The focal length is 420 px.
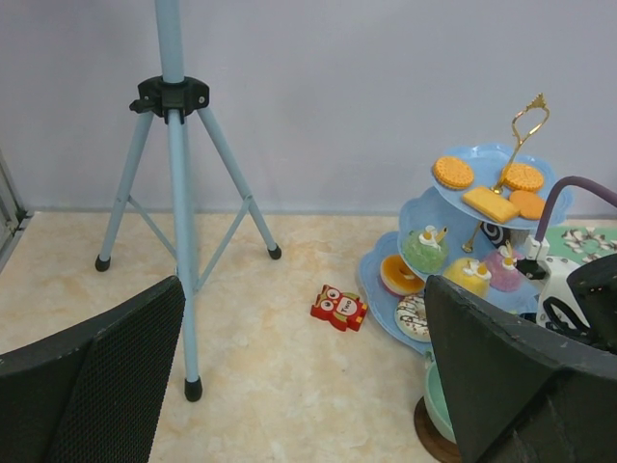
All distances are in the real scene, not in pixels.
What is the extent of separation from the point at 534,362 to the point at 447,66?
2.098ft

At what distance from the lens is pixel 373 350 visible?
1.784 feet

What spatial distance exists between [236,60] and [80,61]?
0.688 feet

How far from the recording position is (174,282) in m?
0.14

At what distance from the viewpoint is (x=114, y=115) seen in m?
0.61

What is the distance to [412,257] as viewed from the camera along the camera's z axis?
1.680ft

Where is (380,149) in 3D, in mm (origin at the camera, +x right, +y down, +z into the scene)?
(122, -140, 710)

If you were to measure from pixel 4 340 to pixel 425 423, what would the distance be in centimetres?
50.8

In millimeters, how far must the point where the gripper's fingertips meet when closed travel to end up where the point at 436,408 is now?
359

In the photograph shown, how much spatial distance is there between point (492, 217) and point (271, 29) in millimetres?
380

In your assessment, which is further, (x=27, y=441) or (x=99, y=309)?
(x=99, y=309)

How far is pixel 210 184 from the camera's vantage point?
706 millimetres

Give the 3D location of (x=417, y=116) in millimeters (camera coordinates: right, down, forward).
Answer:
(178, -187, 678)

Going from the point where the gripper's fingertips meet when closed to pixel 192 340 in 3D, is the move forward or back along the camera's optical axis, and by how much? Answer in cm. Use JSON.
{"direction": "forward", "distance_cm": 29.1}

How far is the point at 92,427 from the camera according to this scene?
0.09 metres

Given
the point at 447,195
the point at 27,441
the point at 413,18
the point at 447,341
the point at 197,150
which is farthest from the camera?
the point at 197,150

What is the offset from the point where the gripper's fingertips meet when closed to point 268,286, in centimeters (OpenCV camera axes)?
(-5.6, 6.1, 45.6)

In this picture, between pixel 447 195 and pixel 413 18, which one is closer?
pixel 447 195

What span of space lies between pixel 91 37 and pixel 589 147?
835 millimetres

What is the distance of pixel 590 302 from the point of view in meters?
0.30

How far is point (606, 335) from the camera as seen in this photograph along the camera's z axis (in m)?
0.30

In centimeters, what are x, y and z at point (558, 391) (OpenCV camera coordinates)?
(4.2, 2.7, 7.0)

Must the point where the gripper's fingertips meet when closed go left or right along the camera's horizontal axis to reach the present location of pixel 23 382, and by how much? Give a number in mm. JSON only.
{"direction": "left", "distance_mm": 43}

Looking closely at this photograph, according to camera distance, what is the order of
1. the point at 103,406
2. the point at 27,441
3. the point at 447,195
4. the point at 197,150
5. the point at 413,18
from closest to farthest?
the point at 27,441 → the point at 103,406 → the point at 447,195 → the point at 413,18 → the point at 197,150

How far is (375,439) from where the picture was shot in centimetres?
45.7

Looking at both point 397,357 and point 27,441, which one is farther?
point 397,357

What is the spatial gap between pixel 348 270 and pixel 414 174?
231 millimetres
